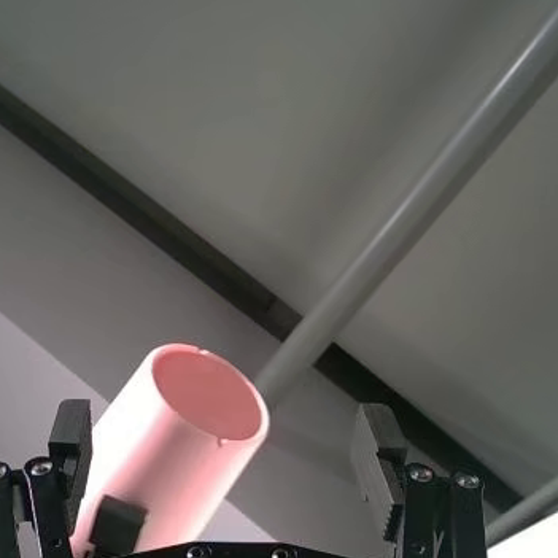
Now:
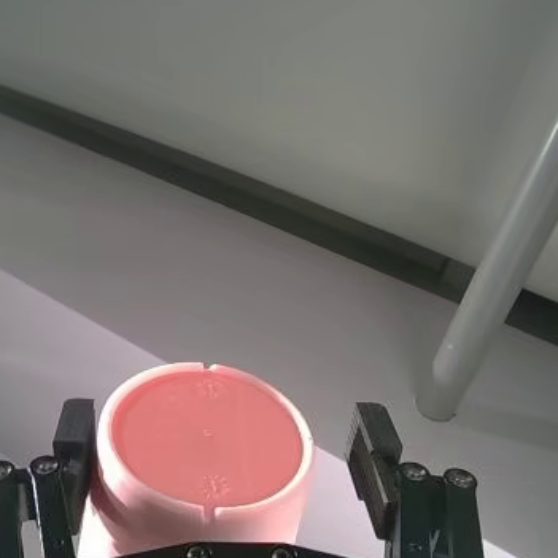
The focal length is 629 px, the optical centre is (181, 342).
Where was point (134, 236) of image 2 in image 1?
[9, 206]
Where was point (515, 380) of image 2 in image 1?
[311, 412]
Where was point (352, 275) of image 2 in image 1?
[199, 294]
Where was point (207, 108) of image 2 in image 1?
[107, 108]
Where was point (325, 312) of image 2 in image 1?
[172, 321]
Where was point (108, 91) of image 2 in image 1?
[12, 58]
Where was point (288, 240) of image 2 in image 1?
[150, 249]
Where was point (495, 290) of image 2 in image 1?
[319, 336]
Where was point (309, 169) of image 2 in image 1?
[185, 192]
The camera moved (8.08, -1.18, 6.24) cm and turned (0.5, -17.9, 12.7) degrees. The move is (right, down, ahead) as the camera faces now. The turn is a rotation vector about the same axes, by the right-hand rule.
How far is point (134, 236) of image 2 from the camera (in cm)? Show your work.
In image 1: (9, 206)
Lens distortion: small
With the camera's turn undone = (9, 206) rotated by (-0.5, 17.9, -12.7) degrees = (184, 235)
Parallax in x = 184 - 134 = 50 px
Pixels from centre = 184 - 181 = 3 px
Depth = (focal length × move right - pixels from centre × move ahead) / parallax = (629 × 8.08 - 3 × 6.24) / 50 = (5082.32 - 18.72) / 50 = 5063.6 / 50 = 101.3 cm
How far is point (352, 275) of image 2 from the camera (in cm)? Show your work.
In image 1: (199, 294)
Lens distortion: small
With the camera's turn undone = (199, 294) rotated by (-0.5, 17.9, -12.7) degrees = (391, 271)
Parallax in x = 391 - 352 = 39 px
Pixels from centre = 391 - 181 = 210 px
Depth = (focal length × move right - pixels from centre × move ahead) / parallax = (629 × 8.08 - 210 × 6.24) / 39 = (5082.32 - 1310.4) / 39 = 3771.92 / 39 = 96.7 cm
